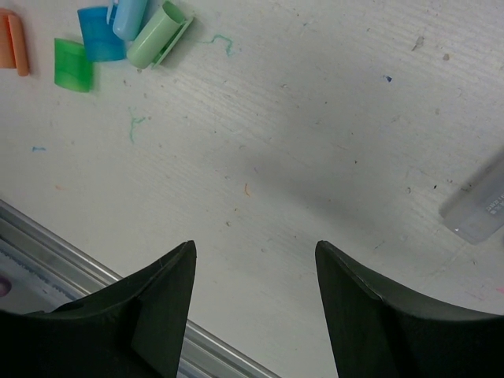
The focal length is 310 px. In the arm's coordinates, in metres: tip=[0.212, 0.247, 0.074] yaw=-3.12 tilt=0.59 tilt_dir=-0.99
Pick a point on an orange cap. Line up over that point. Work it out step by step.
Orange cap: at (12, 46)
Going straight down, the gripper lands at: (288, 187)
Offset right in the image ≈ -0.207 m
Offset up in the image ≈ 0.088 m
Image right, in the arm's axes = (cos(yaw), sin(yaw)) = (cos(-3.12), sin(-3.12)) = (-1.000, -0.022)
Image up, in the arm's axes = (-sin(yaw), cos(yaw)) = (0.022, -1.000)
Move = offset right × image right + offset up × image up = -0.207 × (-1.000, -0.022) + 0.088 × (0.022, -1.000) = (0.209, -0.083) m
Target = tip + move = (0.212, 0.247) + (0.209, -0.083) = (0.421, 0.164) m
Distance to move = √(0.209² + (-0.083)²) = 0.225 m
Lined up before moving (within 0.02 m)? 0.225 ≥ 0.02, so no
